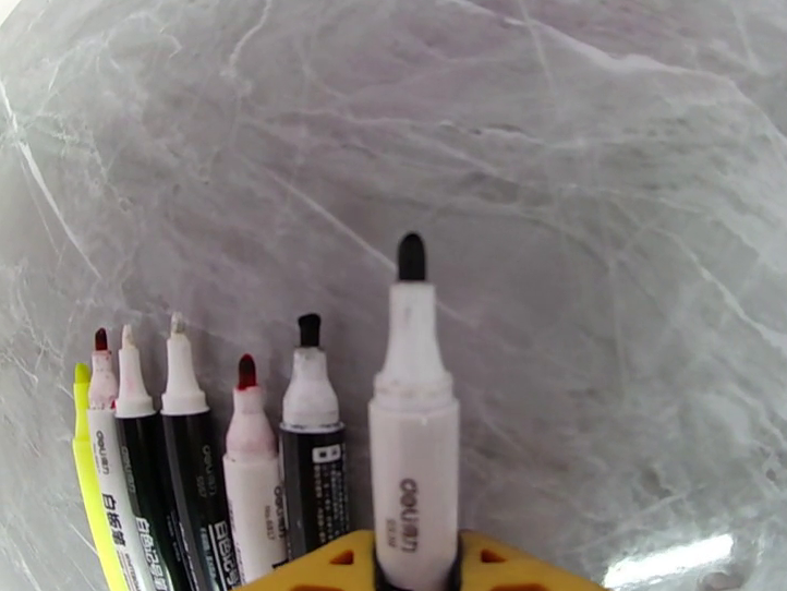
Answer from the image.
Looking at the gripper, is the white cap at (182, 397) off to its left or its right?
Left

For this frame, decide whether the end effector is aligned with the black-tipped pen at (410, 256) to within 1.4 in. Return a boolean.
False

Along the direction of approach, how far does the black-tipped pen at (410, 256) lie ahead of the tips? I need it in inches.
Around 0.5 in

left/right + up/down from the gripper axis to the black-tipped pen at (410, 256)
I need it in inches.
0.2 in left, then 2.4 in up

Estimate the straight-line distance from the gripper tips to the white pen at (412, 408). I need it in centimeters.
Around 4.3 cm

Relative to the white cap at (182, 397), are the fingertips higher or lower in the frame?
Lower

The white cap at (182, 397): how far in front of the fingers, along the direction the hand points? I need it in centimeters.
Around 2.8 cm

